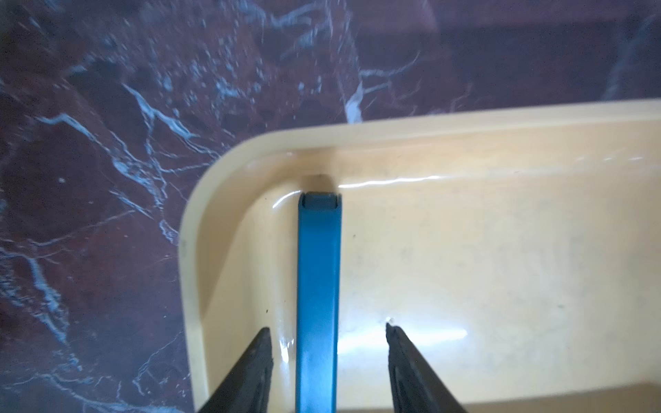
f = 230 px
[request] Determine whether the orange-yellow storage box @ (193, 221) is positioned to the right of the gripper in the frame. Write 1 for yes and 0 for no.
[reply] 0
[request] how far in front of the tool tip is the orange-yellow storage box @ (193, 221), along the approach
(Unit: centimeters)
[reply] 2.3 cm
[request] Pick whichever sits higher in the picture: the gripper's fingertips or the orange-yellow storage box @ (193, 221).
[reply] the orange-yellow storage box @ (193, 221)
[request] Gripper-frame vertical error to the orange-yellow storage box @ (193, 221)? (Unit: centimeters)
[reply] up 3.7 cm
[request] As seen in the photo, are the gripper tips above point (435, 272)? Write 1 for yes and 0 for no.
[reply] 0
